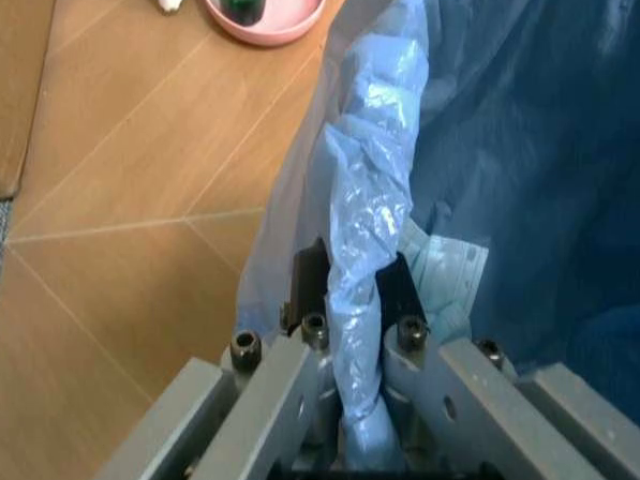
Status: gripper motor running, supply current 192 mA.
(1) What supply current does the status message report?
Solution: The reported supply current is 192 mA.
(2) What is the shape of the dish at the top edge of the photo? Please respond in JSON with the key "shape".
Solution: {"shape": "round"}
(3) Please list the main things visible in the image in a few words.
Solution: Gripper, plastic bag, dish, pleated item, floor.
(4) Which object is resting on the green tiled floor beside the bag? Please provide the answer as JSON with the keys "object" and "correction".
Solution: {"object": "a pink dish", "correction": "The floor is not green; it is orange-brown."}
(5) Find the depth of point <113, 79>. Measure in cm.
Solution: 47.5 cm.
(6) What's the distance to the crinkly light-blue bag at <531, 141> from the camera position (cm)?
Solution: 21.2 cm.
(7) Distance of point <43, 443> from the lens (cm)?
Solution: 32.8 cm.
